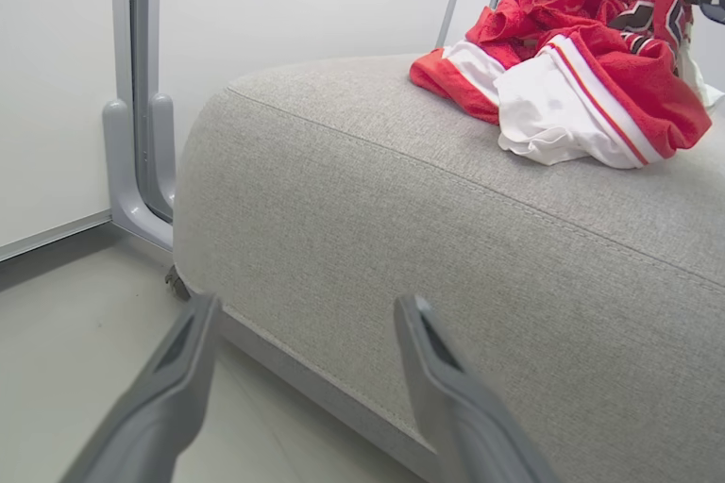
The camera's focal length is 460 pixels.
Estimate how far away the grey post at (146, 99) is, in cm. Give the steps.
Physical size ≈ 8.7 cm
Edges: (113, 102), (170, 98)
Size in the image = sqrt((170 - 113)^2 + (102 - 98)^2) = 57 px
Depth = focal length * physical size / size in the image = 460 * 8.7 / 57 = 70.2 cm
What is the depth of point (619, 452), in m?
0.29
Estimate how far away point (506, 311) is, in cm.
30.9
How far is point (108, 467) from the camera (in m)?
0.07
